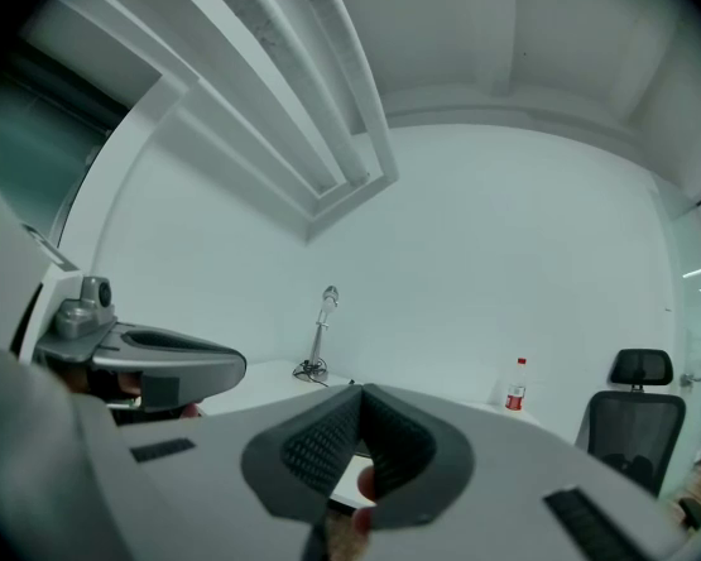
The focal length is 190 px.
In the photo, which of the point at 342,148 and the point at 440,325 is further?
the point at 342,148

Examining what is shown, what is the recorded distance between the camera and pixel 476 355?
2.259 ft

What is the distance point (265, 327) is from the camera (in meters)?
0.93

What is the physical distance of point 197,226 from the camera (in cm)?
62.1

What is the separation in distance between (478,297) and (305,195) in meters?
1.15

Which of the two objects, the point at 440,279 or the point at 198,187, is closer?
the point at 198,187

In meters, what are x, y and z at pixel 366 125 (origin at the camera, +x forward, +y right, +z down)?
(0.760, 0.070, -0.726)

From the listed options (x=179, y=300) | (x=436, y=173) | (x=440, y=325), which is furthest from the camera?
(x=436, y=173)

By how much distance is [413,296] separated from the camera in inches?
34.01

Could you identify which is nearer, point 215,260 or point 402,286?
point 215,260

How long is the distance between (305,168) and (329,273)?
69.7cm

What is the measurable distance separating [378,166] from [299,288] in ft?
3.07

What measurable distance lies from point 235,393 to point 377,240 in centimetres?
92.3

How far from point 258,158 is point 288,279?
670mm

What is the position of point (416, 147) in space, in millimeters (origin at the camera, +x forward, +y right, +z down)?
(1078, 421, -880)

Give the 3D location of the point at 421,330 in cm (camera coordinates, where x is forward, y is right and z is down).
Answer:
(81.1, 31.9, 22.4)

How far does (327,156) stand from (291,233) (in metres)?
0.56

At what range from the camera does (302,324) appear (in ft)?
3.50

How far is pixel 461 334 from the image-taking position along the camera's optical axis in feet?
2.42

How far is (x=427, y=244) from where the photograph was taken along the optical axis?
0.90 metres

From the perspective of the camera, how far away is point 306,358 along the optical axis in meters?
1.00

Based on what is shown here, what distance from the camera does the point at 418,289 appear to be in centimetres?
86.1

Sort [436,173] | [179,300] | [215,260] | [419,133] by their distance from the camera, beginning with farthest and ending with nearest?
[419,133]
[436,173]
[215,260]
[179,300]
